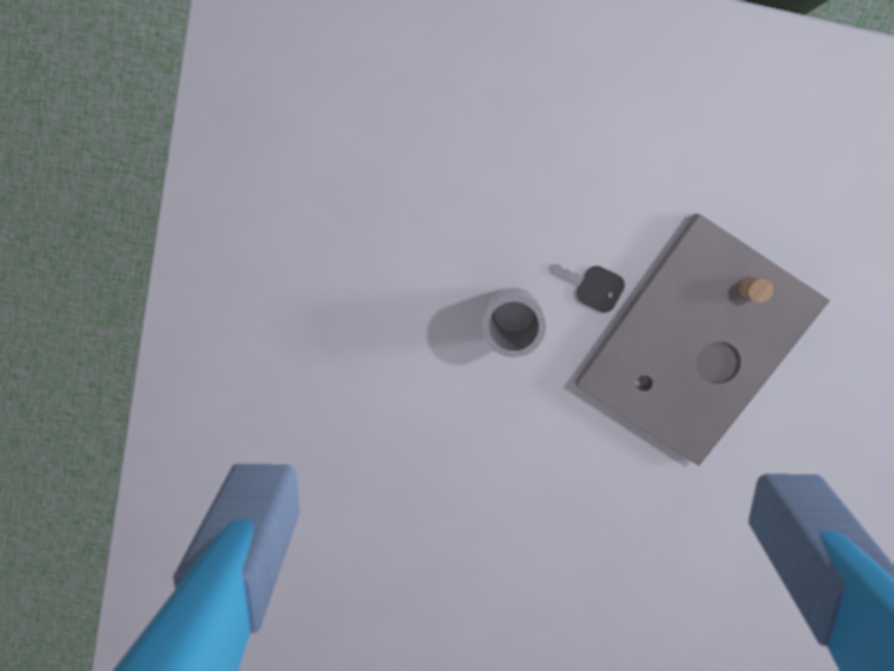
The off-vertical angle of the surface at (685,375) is 90°.
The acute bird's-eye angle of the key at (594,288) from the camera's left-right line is 25°.
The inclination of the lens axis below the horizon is 78°.
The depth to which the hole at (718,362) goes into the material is 0.5 cm.
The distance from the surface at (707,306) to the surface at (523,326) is 11.0 cm.
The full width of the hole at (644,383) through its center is 1.1 cm.
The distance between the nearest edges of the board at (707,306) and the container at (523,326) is 4.0 cm.
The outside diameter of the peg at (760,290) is 1.3 cm.
